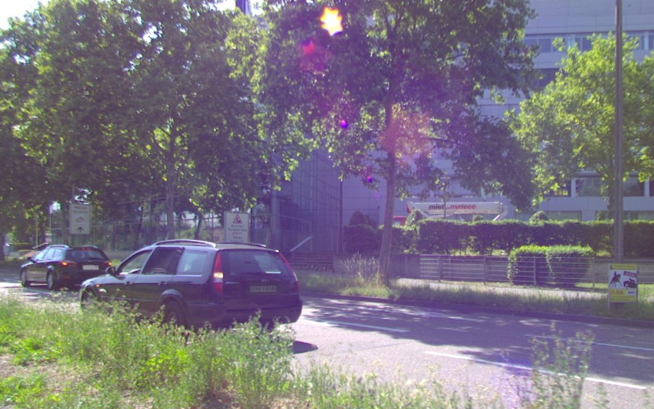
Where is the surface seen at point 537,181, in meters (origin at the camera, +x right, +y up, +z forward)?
(7.10, 0.76, 18.61)

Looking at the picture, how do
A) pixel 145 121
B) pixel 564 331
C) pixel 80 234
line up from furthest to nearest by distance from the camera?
1. pixel 80 234
2. pixel 145 121
3. pixel 564 331

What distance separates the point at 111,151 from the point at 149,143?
2.87 m

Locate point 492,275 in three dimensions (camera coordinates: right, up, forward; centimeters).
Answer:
(829, -340, 2754)

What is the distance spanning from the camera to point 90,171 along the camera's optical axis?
32.4 meters

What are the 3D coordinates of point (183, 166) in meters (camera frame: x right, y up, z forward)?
(-7.09, 1.81, 29.81)

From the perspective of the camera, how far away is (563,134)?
36.0 meters

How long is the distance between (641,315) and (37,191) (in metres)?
40.3

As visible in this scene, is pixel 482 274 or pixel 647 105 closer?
pixel 482 274

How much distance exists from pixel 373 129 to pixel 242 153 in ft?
23.5

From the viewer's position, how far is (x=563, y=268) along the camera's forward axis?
22.9 metres

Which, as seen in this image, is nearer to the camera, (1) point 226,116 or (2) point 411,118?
(2) point 411,118

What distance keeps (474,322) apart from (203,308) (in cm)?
653

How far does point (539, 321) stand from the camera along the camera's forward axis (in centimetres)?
1230

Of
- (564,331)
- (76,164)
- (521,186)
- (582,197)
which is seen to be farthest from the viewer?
(582,197)

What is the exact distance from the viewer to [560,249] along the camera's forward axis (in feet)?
77.0

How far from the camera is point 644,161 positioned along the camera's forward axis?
34.8m

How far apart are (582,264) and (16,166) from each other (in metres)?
33.3

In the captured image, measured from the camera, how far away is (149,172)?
30.5 m

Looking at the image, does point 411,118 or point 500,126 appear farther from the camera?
point 411,118

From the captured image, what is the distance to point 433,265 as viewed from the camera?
2840 centimetres

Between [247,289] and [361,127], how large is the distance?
1541 centimetres

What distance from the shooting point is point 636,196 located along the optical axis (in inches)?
2426
